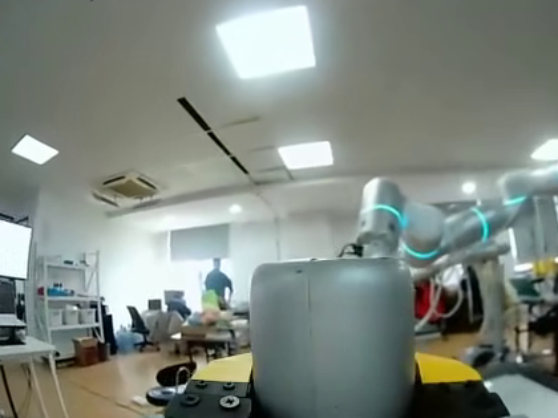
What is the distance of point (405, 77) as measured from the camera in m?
2.021

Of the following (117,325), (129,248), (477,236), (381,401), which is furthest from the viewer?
(129,248)

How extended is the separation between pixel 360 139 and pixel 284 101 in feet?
3.719

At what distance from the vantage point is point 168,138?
9.273ft

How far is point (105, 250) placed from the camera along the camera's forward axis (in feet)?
14.235

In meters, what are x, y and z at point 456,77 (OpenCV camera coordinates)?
(1.447, -1.203, 1.895)

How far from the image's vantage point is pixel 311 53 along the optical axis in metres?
1.780

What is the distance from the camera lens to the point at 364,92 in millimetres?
2273

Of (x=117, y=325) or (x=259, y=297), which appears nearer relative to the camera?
(x=259, y=297)

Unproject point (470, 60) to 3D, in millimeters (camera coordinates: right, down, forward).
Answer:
(1444, -1274, 1652)

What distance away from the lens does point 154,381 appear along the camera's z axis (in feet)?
8.660

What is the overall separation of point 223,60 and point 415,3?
1378 millimetres

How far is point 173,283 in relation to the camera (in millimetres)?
4971

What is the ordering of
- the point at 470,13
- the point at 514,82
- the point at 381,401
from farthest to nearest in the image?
1. the point at 514,82
2. the point at 470,13
3. the point at 381,401

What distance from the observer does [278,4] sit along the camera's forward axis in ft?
4.674

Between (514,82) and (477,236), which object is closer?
(477,236)

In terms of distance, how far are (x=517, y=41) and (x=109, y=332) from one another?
6.271 meters

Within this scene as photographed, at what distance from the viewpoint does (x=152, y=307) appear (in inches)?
188.27

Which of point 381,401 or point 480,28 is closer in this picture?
point 381,401

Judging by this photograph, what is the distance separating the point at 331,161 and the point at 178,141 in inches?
75.62

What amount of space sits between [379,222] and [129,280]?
17.135 ft

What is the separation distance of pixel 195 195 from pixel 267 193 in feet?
3.834

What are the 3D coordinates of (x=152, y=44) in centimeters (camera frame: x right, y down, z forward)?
(-96.1, -115.7, 160.3)
